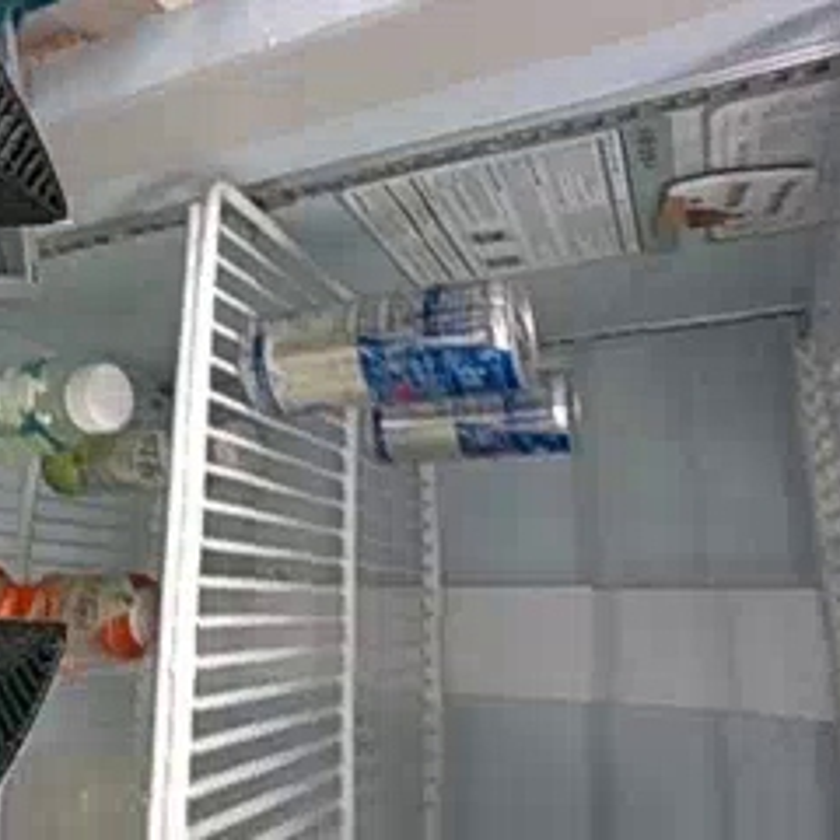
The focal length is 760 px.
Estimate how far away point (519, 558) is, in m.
0.602
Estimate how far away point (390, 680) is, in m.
0.554
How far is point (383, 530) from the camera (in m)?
0.571
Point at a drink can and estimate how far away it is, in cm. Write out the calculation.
Location: (425, 344)
Opposite edges: (382, 296), (394, 404)
Size in pixels = √((394 - 382)² + (404 - 296)²) = 109 px
True size ≈ 4.9 cm
Distance from the camera = focal length · true size / size in pixels = 760 · 4.9 / 109 = 34.2 cm
